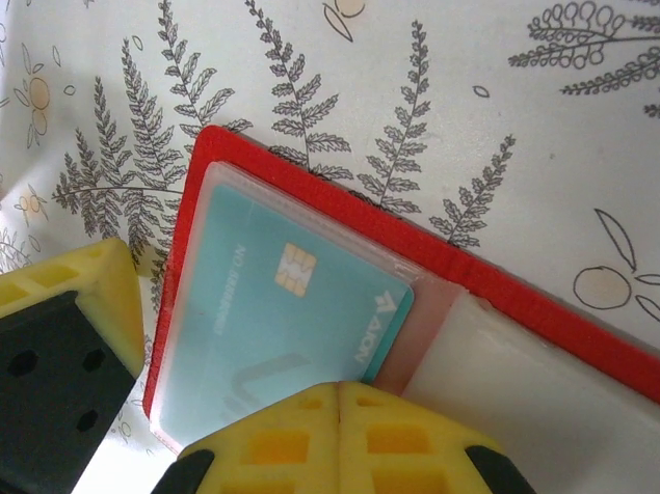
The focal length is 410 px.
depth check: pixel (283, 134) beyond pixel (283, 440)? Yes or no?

Yes.

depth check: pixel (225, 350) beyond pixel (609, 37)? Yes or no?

Yes.

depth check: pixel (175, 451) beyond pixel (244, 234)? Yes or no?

Yes.

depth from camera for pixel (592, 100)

65 millimetres.

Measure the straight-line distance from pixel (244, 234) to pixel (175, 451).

88 millimetres.

